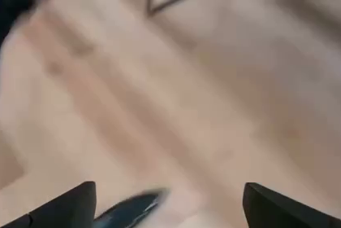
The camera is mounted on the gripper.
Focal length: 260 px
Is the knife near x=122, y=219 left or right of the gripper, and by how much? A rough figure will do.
left: 34 millimeters
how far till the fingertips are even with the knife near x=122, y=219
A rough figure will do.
127 millimeters
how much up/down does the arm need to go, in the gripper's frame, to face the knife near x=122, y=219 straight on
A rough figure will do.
down: 103 millimeters
